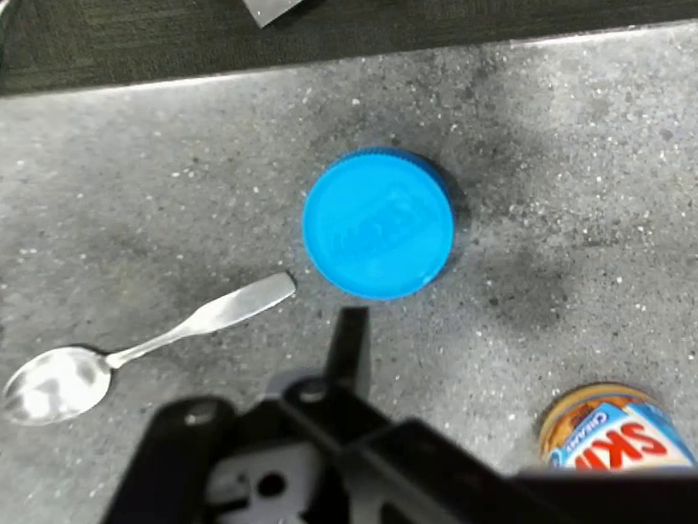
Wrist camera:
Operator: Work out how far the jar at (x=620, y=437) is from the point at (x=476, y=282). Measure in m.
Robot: around 0.100 metres
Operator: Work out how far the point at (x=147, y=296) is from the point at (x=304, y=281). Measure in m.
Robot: around 0.084 metres
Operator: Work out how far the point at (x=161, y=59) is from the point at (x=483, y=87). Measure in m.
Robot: around 1.127 metres
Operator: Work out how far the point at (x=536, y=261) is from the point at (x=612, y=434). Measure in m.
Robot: around 0.090 metres
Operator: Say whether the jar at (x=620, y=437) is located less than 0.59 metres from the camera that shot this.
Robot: yes
